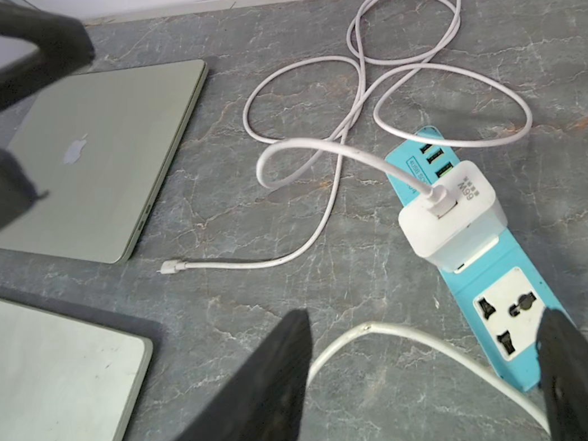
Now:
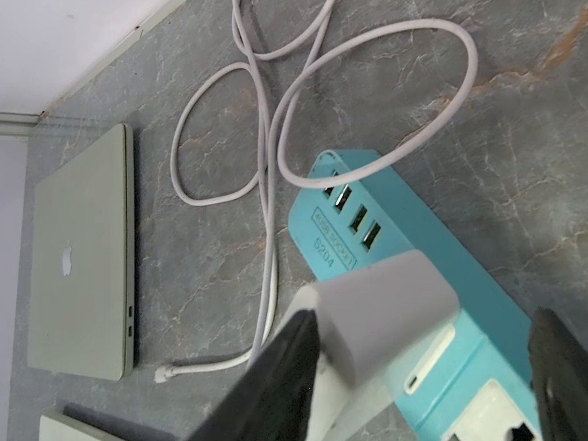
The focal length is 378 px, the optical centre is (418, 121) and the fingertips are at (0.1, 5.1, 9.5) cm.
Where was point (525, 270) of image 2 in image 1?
[532, 233]
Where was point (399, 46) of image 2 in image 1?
[480, 89]
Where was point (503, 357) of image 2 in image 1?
[527, 256]
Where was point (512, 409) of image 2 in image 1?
[526, 283]
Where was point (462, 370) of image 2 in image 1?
[497, 260]
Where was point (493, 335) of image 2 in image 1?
[521, 245]
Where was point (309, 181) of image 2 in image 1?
[415, 136]
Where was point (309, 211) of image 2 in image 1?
[406, 157]
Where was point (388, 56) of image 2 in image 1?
[470, 92]
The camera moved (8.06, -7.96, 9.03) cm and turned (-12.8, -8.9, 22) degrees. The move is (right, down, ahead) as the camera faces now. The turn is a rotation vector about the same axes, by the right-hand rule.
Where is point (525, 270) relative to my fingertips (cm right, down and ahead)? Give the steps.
Same point in image 1: (532, 233)
Lens distortion: small
Without the rotation = (532, 233) rotated by (12.8, 8.9, -22) degrees = (614, 88)
Shift in y = 88 - 270 = -182 px
Pixels from centre = 88 - 121 = -33 px
Depth = (focal length * move down - pixels from centre * move ahead) / shift = (378 * (-7.96) - (-33) * 9.03) / (-182) = (-3008.88 - (-297.99)) / (-182) = -2710.89 / (-182) = 14.9 cm
Right of the camera ≈ 4.2 cm
Down from the camera ≈ 5.5 cm
From the fingertips = (right, down, depth) - fingertips = (4.2, 5.5, 14.9) - (0.1, 5.1, 9.5) = (4.1, 0.4, 5.4) cm
Between the fingers? no
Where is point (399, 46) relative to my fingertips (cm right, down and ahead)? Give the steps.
Same point in image 1: (480, 89)
Lens distortion: small
Without the rotation = (480, 89) rotated by (12.8, 8.9, -22) degrees = (511, -35)
Shift in x = 511 - 399 = 112 px
Pixels from centre = 511 - 418 = 93 px
Depth = (focal length * move right - pixels from centre * move ahead) / shift = (378 * 8.06 - 93 * 9.03) / 112 = (3046.68 - 839.79) / 112 = 2206.89 / 112 = 19.7 cm
Right of the camera ≈ -1.0 cm
Down from the camera ≈ -3.6 cm
From the fingertips = (right, down, depth) - fingertips = (-1.0, -3.6, 19.7) - (0.1, 5.1, 9.5) = (-1.1, -8.7, 10.2) cm
Between the fingers? no
